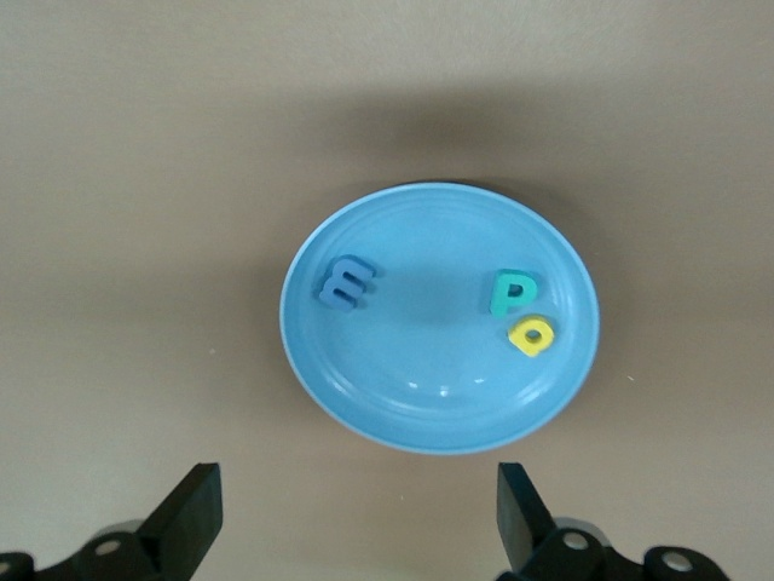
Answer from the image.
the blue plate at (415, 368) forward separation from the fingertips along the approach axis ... 16.5 centimetres.
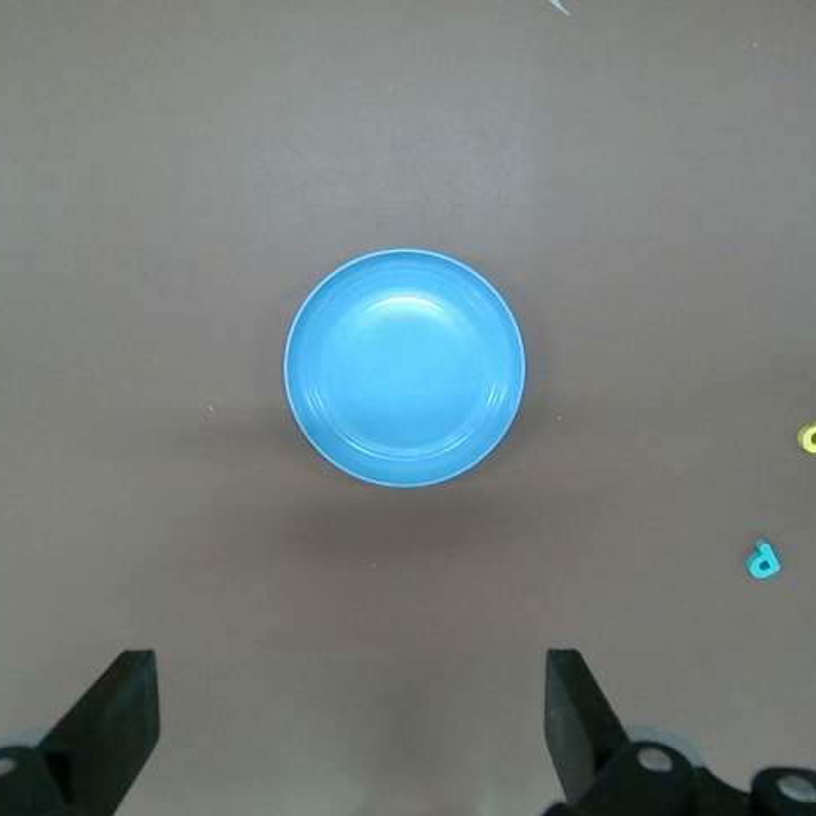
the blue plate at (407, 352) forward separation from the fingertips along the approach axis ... 40.1 centimetres.
